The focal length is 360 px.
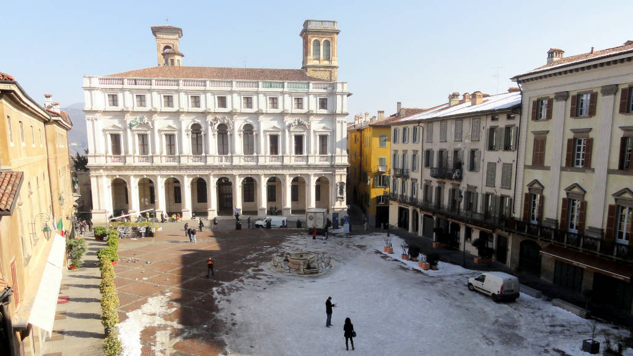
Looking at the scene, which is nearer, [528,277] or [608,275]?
[608,275]

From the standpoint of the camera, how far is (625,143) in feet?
60.2

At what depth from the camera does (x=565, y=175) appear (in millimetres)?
21484

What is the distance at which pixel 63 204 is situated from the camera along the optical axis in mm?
26156

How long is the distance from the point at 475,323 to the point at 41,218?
22102 millimetres

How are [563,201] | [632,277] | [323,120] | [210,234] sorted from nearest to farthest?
[632,277], [563,201], [210,234], [323,120]

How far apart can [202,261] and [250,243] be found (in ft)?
22.3

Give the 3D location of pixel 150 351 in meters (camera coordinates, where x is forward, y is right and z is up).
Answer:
(14.78, -6.91, -7.24)

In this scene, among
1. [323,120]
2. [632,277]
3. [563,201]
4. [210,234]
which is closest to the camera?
[632,277]

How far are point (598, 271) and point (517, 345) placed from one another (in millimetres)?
6570

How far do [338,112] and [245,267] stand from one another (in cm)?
2526

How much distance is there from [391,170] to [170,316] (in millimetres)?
30397

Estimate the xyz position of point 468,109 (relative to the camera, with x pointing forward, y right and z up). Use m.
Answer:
(31.50, 13.52, 6.04)

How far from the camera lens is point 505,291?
19.6 meters

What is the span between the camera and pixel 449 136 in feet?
105

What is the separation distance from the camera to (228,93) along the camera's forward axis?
142ft

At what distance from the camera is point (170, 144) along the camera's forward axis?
143 feet

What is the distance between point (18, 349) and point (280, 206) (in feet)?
128

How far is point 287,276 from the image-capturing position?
960 inches

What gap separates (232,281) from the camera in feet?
76.3

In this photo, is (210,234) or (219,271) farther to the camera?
(210,234)

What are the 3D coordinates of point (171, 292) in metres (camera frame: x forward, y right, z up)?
(21.05, -8.60, -6.81)
